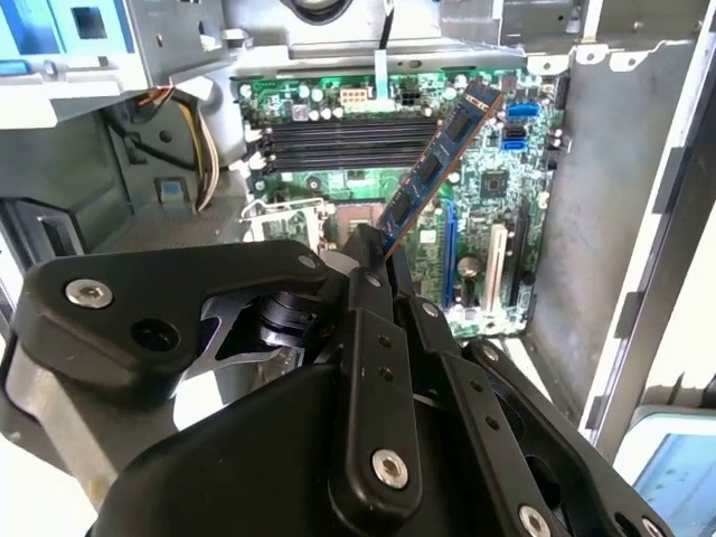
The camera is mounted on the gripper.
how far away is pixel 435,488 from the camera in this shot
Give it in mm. 69
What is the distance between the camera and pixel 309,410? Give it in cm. 7.4
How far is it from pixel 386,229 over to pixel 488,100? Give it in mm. 52
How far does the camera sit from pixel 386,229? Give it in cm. 15.3
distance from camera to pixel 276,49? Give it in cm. 31.5
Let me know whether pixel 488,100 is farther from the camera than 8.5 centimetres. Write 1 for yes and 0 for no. 1
